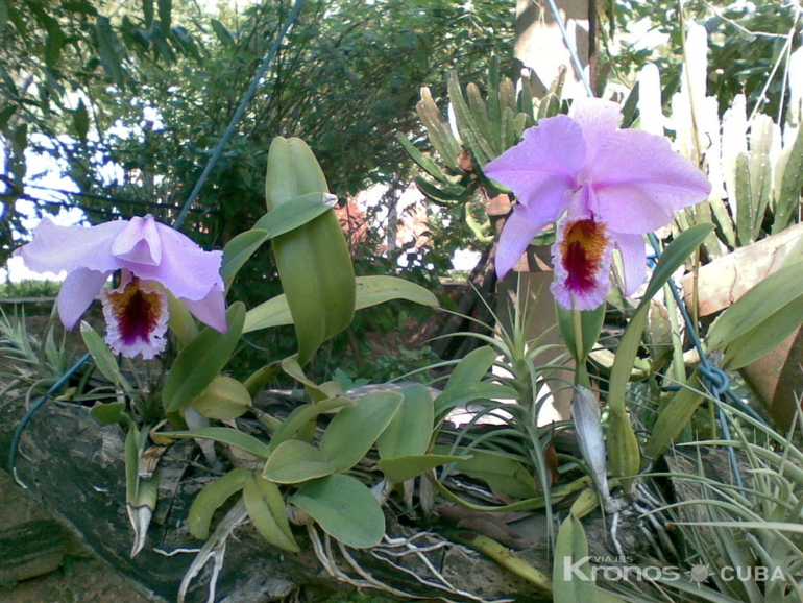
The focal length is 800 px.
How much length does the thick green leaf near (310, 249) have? Estimated 15.1 cm.
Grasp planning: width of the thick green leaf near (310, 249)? About 5.3 cm across.
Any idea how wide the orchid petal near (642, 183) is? Somewhere near 6.6 cm.
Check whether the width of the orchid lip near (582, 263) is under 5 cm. yes
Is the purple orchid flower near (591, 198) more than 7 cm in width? yes
